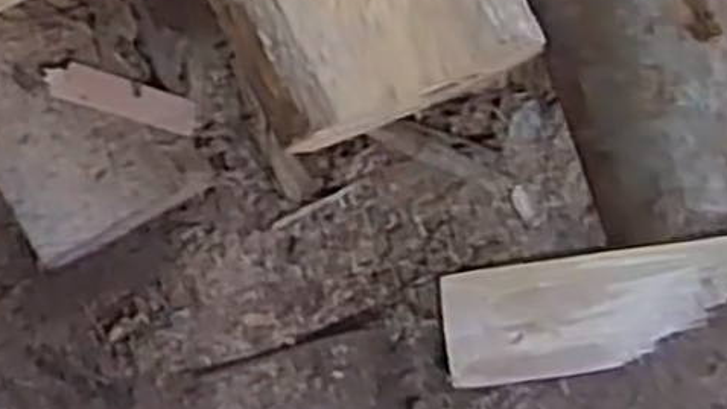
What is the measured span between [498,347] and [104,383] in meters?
0.486

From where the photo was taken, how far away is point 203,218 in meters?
1.325

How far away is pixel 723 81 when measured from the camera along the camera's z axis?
3.090 feet

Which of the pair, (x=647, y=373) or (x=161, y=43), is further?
(x=647, y=373)

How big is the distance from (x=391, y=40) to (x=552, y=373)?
2.011 feet

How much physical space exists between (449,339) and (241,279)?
0.259 metres

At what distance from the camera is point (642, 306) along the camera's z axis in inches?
53.26

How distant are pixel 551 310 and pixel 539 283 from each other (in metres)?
0.036

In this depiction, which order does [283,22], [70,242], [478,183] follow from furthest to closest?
[478,183], [70,242], [283,22]

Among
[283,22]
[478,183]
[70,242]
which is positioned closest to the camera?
[283,22]

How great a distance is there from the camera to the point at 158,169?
45.64 inches

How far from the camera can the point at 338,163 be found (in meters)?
1.305

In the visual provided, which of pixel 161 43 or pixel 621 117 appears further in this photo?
pixel 161 43

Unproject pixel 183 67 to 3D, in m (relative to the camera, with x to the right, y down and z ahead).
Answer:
(-0.192, -0.146, 1.207)

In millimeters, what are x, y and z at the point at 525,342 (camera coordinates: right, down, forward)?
(191, 162, 1346)

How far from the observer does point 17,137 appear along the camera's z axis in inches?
44.19

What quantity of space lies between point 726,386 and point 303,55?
75.1 centimetres

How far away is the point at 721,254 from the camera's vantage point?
134.7cm

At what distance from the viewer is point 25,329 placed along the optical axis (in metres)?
1.429

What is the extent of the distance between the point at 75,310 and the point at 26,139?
0.345m

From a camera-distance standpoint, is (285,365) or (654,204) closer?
(654,204)

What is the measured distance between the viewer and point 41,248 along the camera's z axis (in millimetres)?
1127

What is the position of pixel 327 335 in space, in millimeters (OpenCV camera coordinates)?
(-44, 159, 1394)
